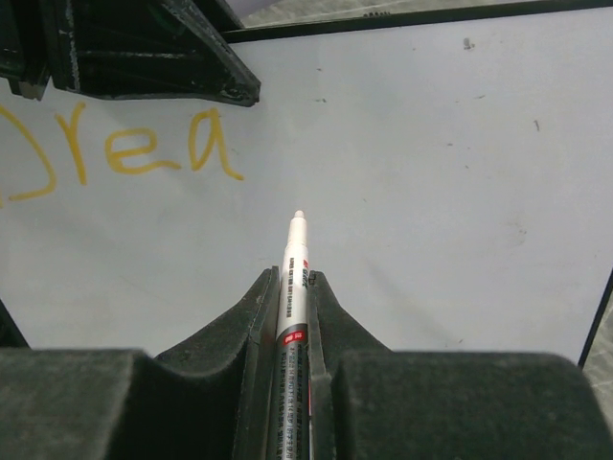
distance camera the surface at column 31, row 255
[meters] Estimated at 0.247 meters.
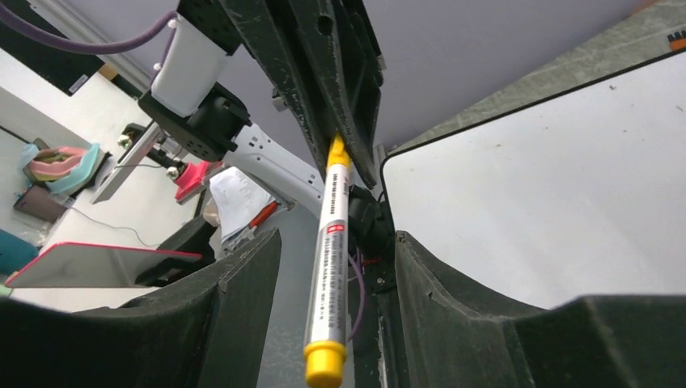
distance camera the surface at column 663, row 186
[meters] Estimated at 0.353 meters.
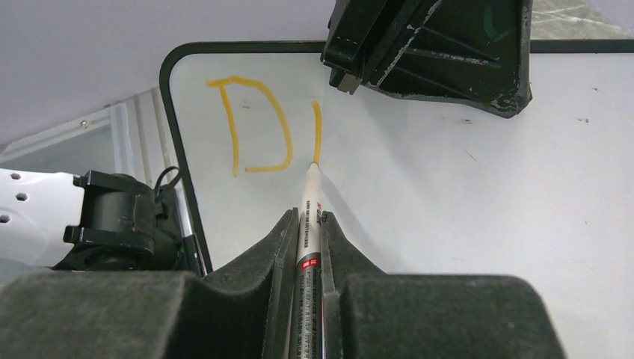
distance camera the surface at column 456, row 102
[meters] Estimated at 0.155 meters.
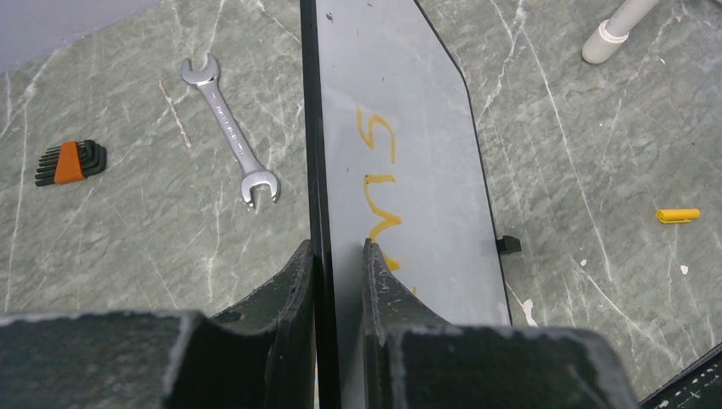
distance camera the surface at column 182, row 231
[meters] Estimated at 0.406 meters.
